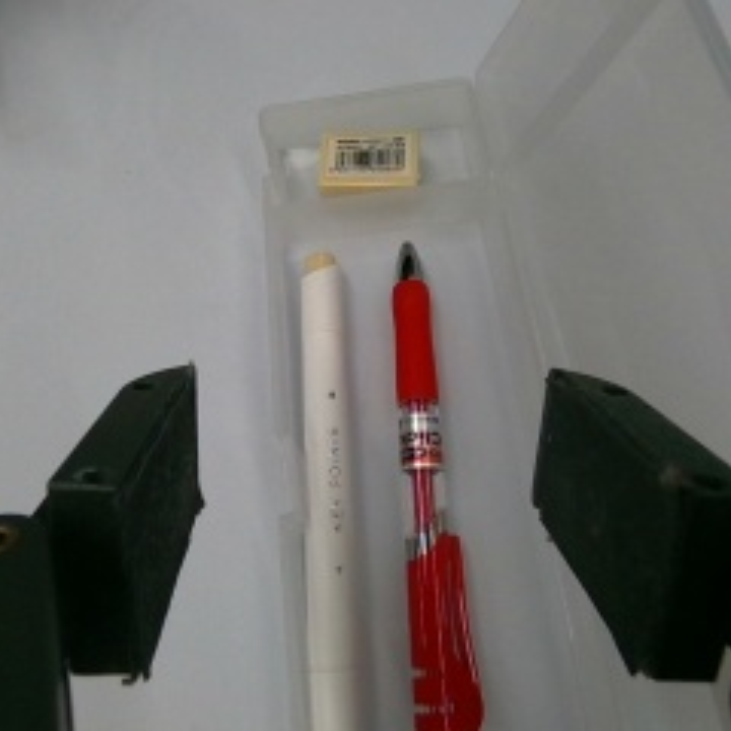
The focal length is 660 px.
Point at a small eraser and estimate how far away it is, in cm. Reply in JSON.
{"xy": [370, 159], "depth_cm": 21.6}
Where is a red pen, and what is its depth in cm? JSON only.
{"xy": [446, 674], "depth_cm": 15.7}
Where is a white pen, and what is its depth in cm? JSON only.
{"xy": [330, 473], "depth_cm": 17.7}
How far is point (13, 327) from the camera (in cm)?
22.6
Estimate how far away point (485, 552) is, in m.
0.18
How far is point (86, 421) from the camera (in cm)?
20.7
